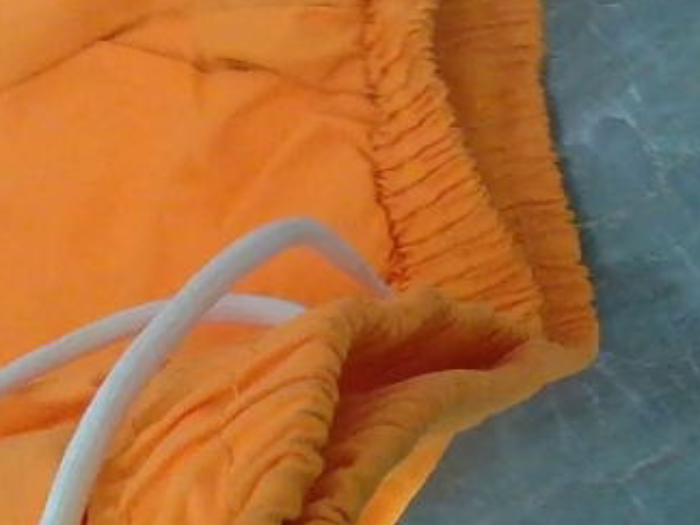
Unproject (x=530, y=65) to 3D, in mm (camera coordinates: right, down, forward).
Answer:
(53, -58, 256)

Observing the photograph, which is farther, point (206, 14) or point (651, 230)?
point (206, 14)

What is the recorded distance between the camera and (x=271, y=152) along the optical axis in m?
0.281

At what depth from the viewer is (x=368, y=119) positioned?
0.263 m

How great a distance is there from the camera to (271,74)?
0.279 m

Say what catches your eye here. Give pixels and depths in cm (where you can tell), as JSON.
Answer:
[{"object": "gathered waistband", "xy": [314, 474], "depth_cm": 9.6}, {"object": "white drawstring", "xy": [100, 409]}]

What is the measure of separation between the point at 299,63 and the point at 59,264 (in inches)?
5.19

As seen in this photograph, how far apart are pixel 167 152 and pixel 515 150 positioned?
0.123 metres

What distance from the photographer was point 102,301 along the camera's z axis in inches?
12.60

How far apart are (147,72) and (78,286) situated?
88mm

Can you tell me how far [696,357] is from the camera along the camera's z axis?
24.0 centimetres

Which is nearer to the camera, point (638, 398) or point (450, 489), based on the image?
point (638, 398)

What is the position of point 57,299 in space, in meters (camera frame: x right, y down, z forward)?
(-0.118, 0.015, 0.330)

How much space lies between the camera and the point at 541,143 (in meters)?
0.253

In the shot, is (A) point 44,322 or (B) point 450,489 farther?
(A) point 44,322

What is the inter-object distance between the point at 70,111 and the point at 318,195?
12.0 cm

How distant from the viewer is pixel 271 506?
0.087 meters

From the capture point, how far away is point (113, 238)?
0.316m
